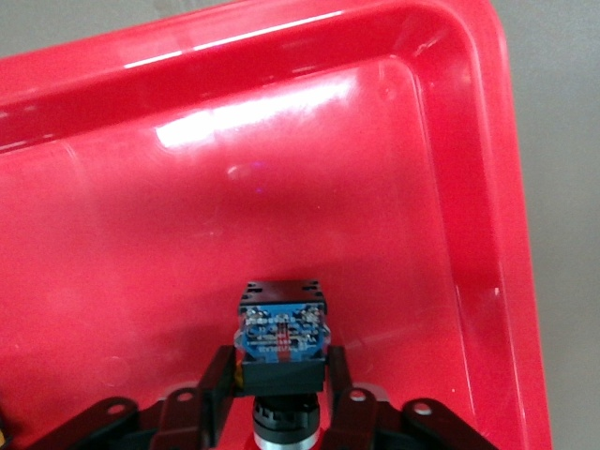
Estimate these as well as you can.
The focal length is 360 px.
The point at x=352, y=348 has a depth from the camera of 18 cm.
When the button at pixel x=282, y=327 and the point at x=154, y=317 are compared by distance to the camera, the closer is the button at pixel x=282, y=327.
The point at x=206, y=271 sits 17 cm from the camera.
